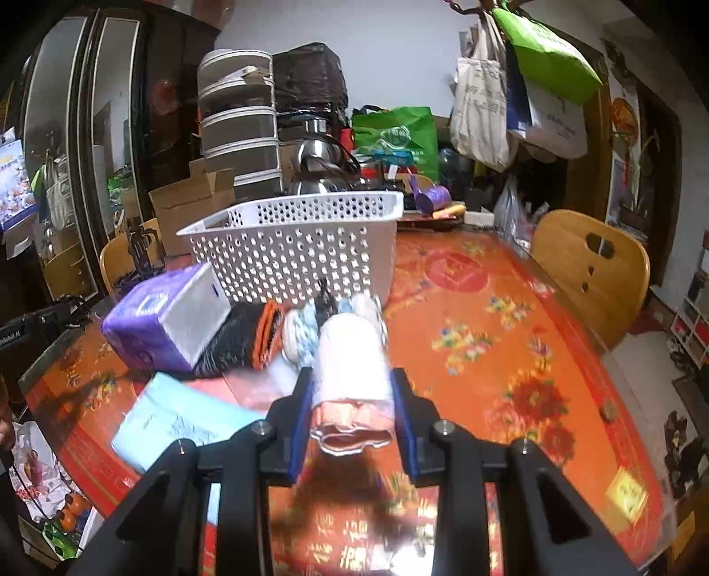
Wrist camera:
farther item, point (400, 83) vs the round table located at (487, 309): Point (400, 83)
depth at point (271, 190): 72.1 centimetres
point (420, 297) vs point (472, 227) nearer camera: Point (420, 297)
depth reading for point (311, 284): 31.2 centimetres
Euclidean distance point (311, 284) to the round table located at (487, 309): 22.6 centimetres
